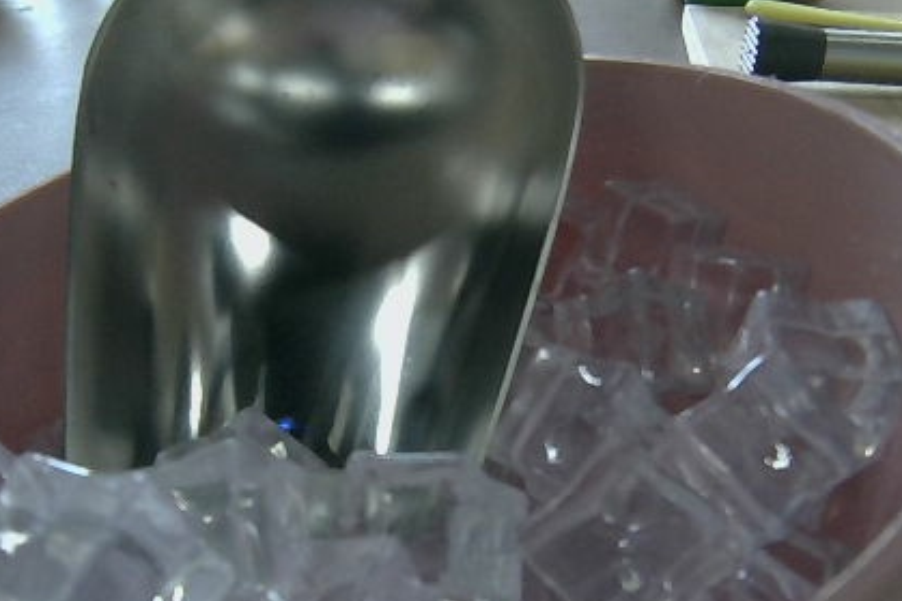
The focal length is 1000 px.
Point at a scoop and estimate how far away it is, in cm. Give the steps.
Pixel: (326, 141)
Opposite edges: (72, 180), (565, 180)
Size in pixels = 565 - 72 = 493 px
Actual size ≈ 9.3 cm
Depth = focal length · actual size / size in pixels = 1000 · 9.3 / 493 = 18.9 cm
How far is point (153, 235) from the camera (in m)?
0.19
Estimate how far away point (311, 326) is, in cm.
18.5
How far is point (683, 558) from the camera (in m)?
0.15
